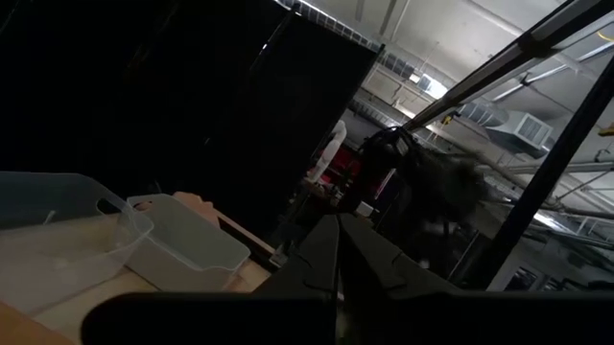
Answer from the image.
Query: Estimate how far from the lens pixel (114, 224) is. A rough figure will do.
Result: 0.5 m.
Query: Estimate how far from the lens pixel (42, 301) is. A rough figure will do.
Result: 0.3 m.
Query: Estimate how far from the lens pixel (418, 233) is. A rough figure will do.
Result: 0.4 m.
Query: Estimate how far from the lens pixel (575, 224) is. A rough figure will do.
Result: 4.5 m.
